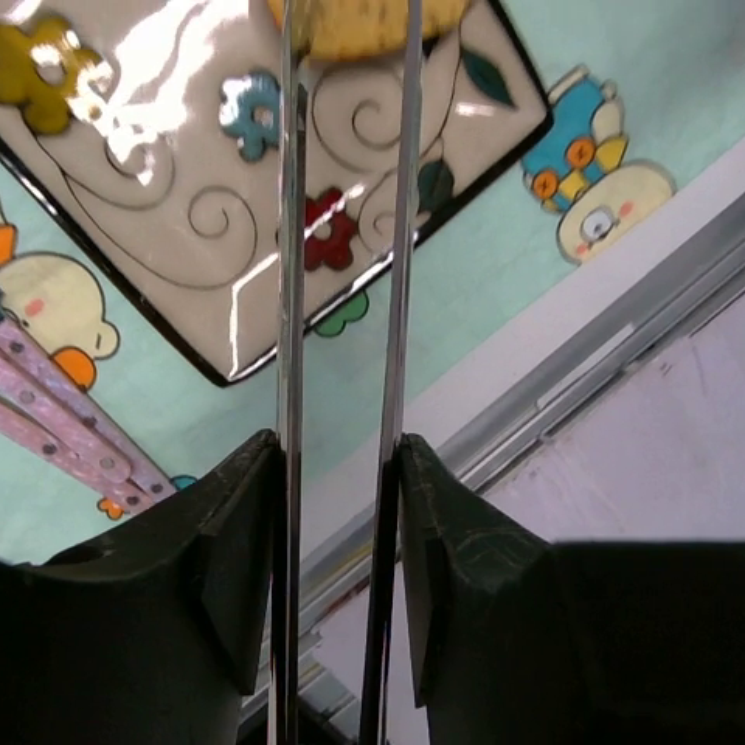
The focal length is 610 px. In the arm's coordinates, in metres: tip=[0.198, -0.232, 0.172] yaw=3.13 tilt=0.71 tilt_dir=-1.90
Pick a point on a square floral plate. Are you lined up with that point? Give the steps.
Square floral plate: at (132, 109)
Spot straight below the gripper: (271, 348)
Error right in the image ≈ -0.055 m
Error up in the image ≈ 0.104 m
Image right, in the arm's axes = (cos(yaw), sin(yaw)) = (cos(3.13), sin(3.13)) = (-1.000, 0.012)
Image up, in the arm's axes = (-sin(yaw), cos(yaw)) = (-0.012, -1.000)
Move = error right * image right + error up * image up = -0.055 * (-1.000, 0.012) + 0.104 * (-0.012, -1.000) = (0.054, -0.105) m
Goal = tip + move = (0.198, -0.232) + (0.054, -0.105) = (0.252, -0.337) m
Distance to move = sqrt(0.054^2 + (-0.105)^2) = 0.118 m
Lined up (within 0.02 m)? 0.118 >= 0.02, so no
